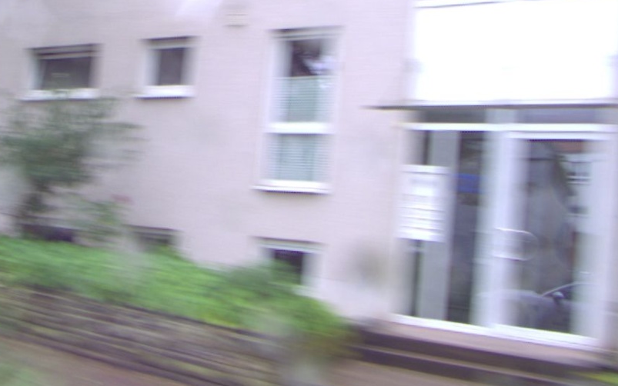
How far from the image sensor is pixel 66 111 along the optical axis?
9851 mm

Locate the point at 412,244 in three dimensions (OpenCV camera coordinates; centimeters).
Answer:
(123, 63, 979)

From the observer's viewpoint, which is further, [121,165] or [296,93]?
[296,93]

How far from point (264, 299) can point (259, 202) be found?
3357mm

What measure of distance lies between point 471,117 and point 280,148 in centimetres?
241

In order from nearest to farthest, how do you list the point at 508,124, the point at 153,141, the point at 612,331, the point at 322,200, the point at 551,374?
the point at 551,374, the point at 612,331, the point at 508,124, the point at 322,200, the point at 153,141

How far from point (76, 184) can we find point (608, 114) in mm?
6007

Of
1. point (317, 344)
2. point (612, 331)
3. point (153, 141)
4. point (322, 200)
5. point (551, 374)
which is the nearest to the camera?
point (317, 344)

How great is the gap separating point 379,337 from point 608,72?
3.66m

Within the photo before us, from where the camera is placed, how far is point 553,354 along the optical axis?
8.44m

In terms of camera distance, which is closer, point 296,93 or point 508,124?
point 508,124

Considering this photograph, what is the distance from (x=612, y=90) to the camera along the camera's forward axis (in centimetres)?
882

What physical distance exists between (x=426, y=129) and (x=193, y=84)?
131 inches

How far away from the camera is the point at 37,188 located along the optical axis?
8883 mm

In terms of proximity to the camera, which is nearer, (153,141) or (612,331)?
(612,331)

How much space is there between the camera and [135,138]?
10.9 meters

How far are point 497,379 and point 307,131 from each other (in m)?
3.96

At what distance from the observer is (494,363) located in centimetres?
790

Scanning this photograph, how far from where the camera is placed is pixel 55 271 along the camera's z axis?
7.39 m

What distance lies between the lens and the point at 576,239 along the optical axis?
12227 mm

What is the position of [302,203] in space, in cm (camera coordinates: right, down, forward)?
(-12, 13, 993)

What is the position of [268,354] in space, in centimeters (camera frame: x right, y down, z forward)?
(-35, 129, 628)

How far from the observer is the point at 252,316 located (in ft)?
21.9
